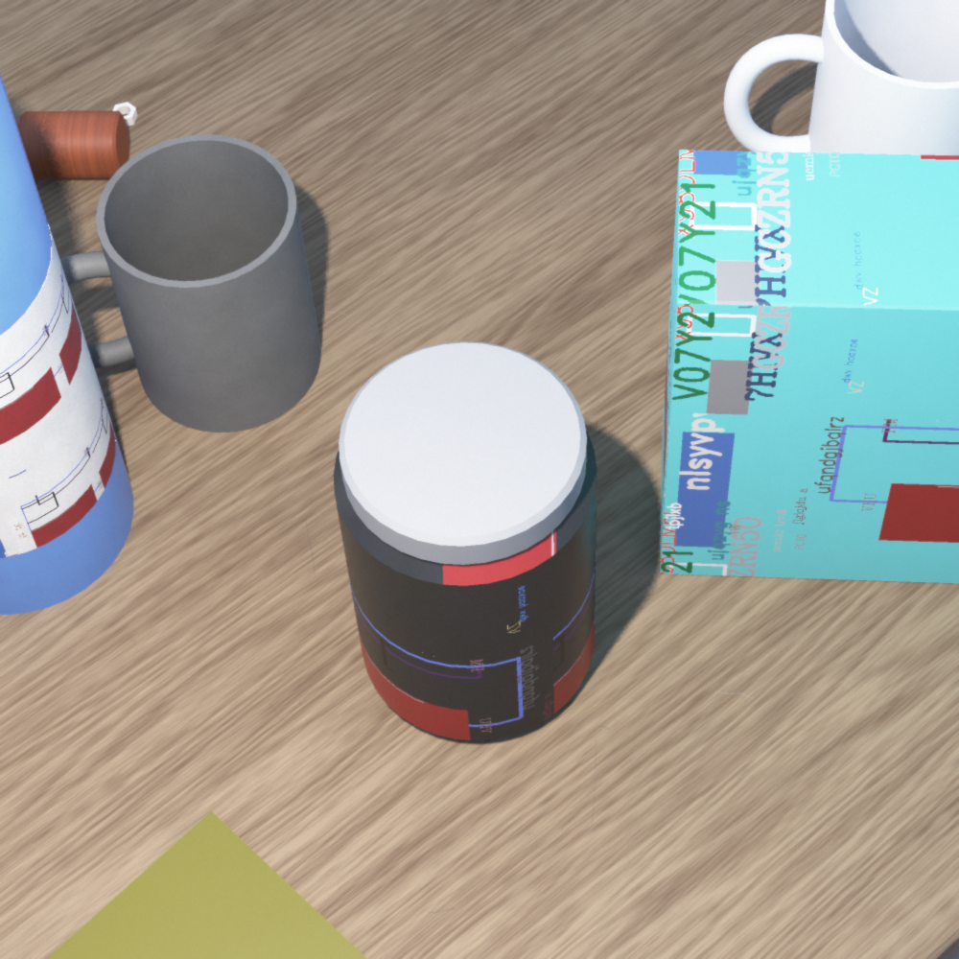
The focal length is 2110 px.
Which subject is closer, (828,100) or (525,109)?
(828,100)

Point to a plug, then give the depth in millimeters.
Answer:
[74,144], 894 millimeters

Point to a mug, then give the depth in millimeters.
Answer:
(217, 326), 782 millimeters

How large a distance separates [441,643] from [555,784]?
0.085 m

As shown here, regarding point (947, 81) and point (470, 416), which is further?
point (947, 81)

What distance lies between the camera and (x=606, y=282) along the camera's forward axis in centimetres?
87.4

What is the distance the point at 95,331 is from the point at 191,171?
93mm

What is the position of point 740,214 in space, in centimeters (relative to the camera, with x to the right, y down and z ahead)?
(8.4, -8.5, 67.6)

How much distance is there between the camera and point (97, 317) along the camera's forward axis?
2.865 ft

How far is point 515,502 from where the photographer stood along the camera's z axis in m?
0.655

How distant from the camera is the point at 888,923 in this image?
28.17 inches

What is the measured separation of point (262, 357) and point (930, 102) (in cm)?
27.2

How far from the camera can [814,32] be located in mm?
949

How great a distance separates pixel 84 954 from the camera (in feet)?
2.354

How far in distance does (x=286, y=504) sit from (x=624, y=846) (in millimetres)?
192

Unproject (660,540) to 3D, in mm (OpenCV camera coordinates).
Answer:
(69, 23, 803)

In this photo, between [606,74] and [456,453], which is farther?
[606,74]

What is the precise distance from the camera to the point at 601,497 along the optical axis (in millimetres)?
815

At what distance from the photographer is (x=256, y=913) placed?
72.3 cm
